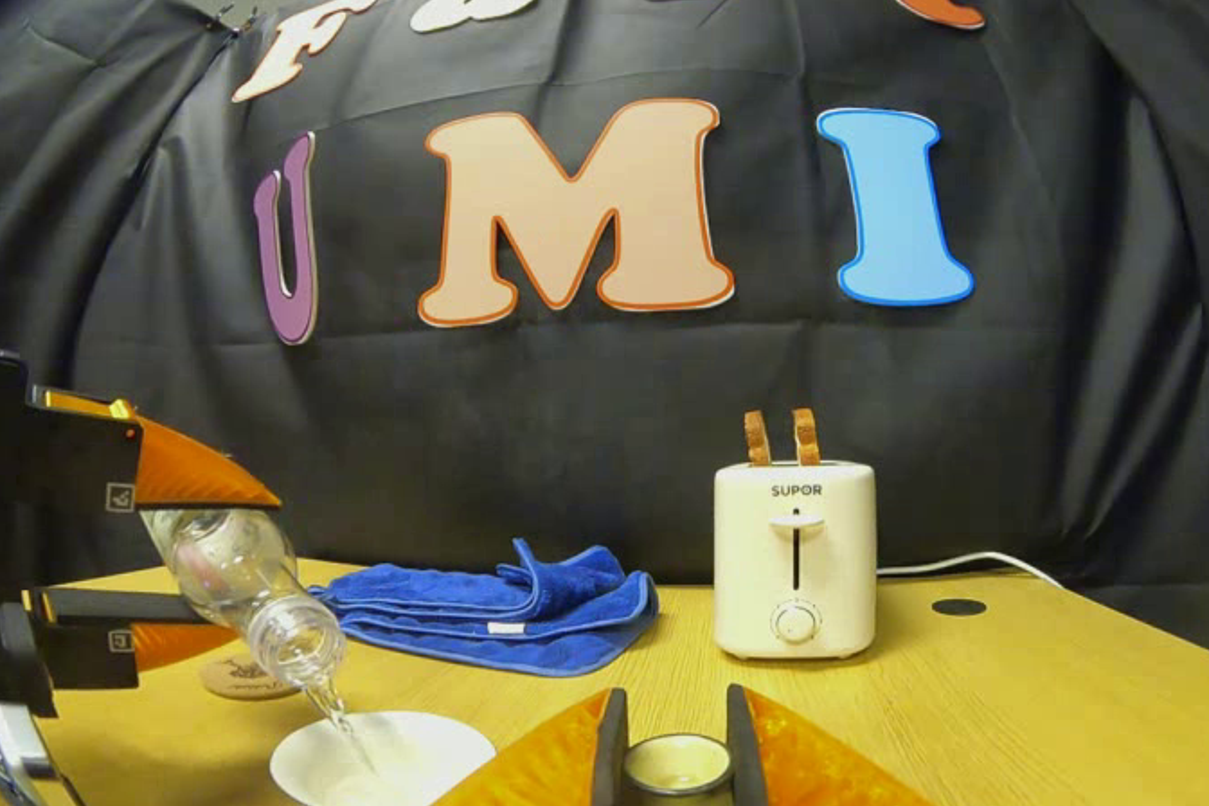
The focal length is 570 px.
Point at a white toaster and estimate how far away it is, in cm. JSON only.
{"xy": [790, 510], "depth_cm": 41.3}
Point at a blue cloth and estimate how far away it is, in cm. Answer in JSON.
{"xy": [542, 617], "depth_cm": 50.1}
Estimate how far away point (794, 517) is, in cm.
41.0
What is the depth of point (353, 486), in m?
0.714
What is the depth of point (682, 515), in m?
0.683
